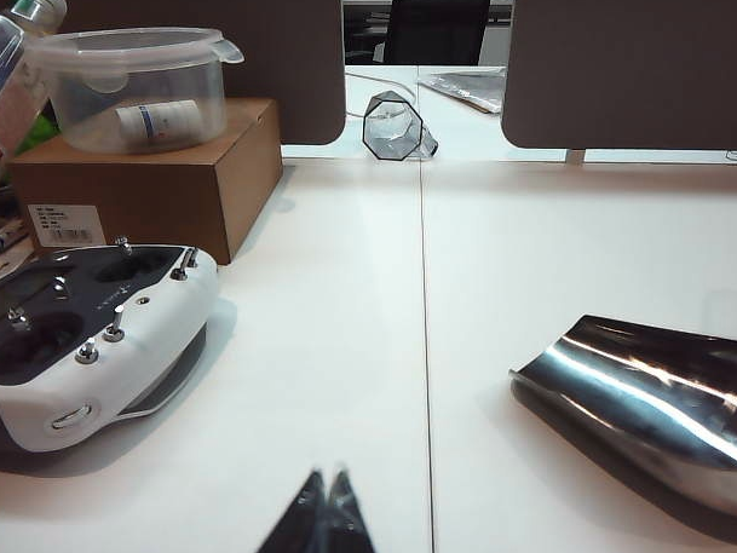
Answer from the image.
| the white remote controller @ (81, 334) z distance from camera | 29.4 centimetres |
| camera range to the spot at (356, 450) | 30.2 centimetres |
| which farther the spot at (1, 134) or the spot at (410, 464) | the spot at (1, 134) |
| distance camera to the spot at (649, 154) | 72.3 centimetres |
